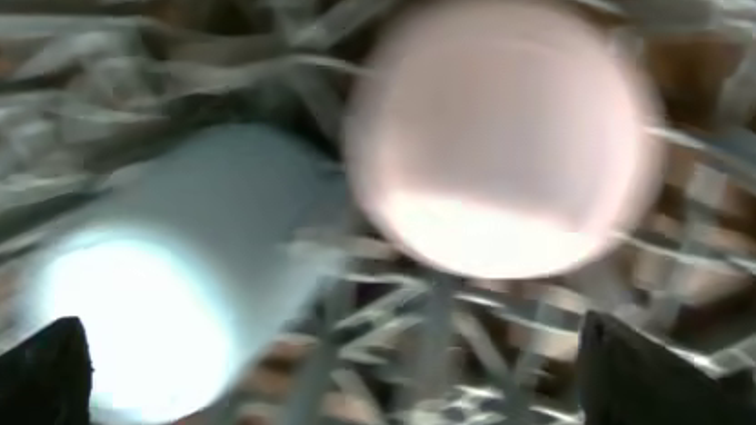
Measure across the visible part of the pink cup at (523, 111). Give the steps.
Actual size: about 5.9 cm
Edge pixels: (418, 261), (587, 22)
Size in pixels = sqrt((587 - 418)^2 + (261 - 22)^2) = 293 px
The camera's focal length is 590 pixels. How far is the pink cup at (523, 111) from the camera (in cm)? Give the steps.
Distance = focal length * actual size / size in pixels = 590 * 5.9 / 293 = 11.9 cm
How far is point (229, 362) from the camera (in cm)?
14.3
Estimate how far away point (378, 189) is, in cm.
12.5
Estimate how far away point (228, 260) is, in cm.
14.5
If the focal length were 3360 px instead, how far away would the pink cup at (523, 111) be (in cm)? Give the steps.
Distance = focal length * actual size / size in pixels = 3360 * 5.9 / 293 = 67.7 cm
